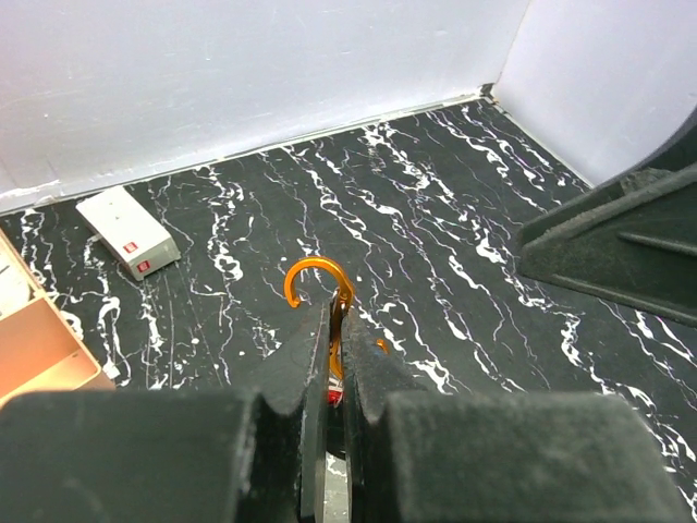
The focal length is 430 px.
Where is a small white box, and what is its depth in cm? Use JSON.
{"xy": [134, 236], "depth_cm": 45.4}
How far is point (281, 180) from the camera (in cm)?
58.1
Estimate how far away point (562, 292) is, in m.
0.51
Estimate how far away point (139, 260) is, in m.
0.45
